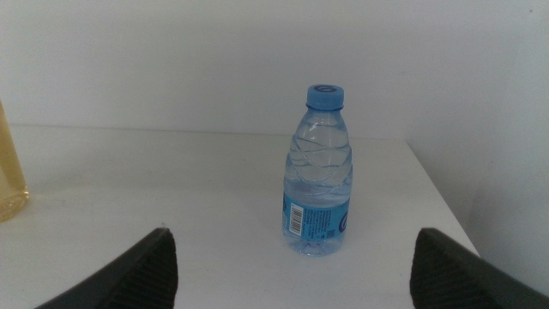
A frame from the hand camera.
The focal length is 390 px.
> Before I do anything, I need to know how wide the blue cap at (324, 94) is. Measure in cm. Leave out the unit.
3.1
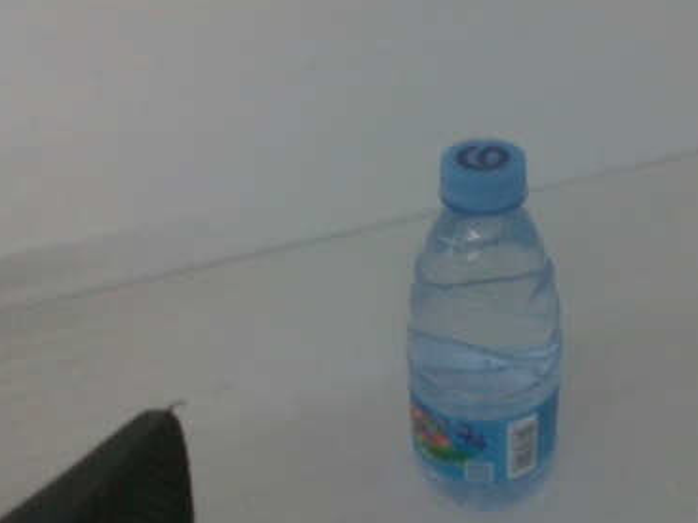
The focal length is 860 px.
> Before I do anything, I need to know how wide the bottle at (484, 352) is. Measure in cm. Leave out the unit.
5.8
